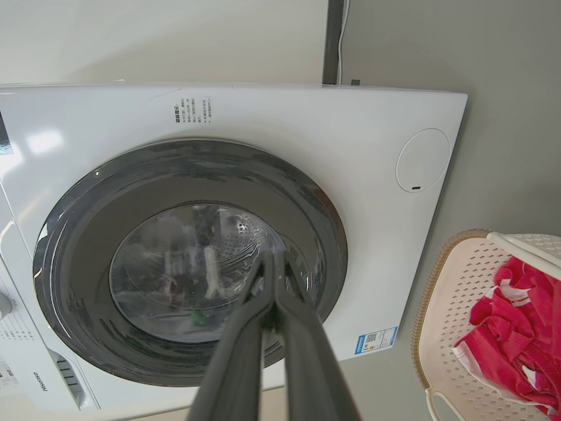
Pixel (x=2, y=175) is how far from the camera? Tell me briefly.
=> 14 inches or so.
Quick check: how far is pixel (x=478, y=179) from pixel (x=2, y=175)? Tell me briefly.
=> roughly 28 inches
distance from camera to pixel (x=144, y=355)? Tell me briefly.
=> Approximately 19 inches.
